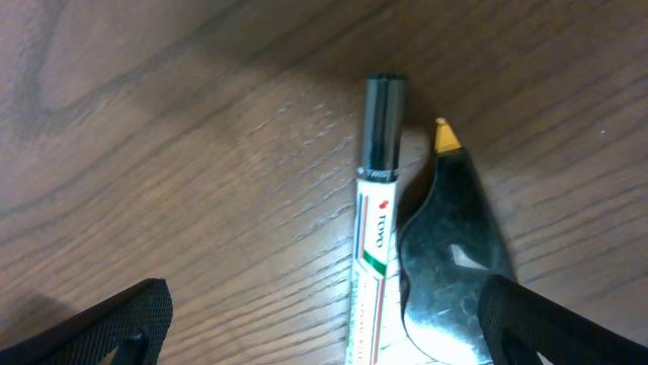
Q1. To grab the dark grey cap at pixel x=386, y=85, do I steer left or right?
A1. right

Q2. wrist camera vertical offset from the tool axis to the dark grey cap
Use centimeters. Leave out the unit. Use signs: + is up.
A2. +5.5

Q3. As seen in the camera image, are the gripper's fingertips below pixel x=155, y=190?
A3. yes

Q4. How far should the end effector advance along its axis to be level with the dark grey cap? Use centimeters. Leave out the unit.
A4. 4.1

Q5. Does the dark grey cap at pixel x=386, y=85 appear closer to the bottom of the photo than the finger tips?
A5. no

